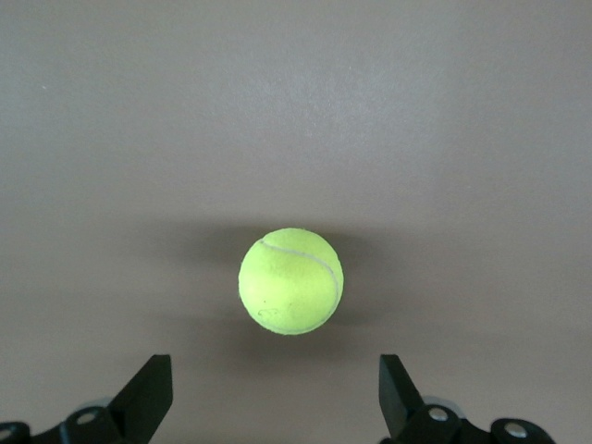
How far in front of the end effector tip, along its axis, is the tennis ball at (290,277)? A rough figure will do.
About 0.05 meters.
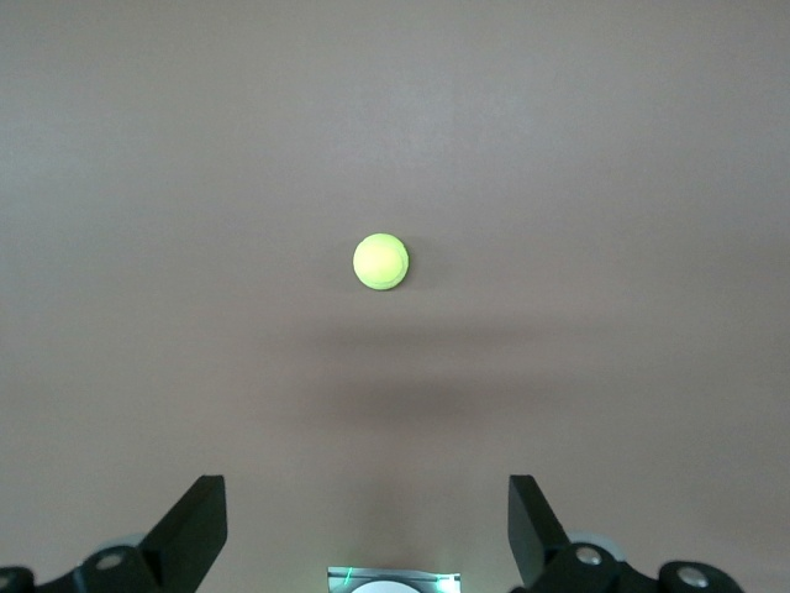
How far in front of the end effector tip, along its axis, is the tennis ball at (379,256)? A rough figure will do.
About 0.39 meters.
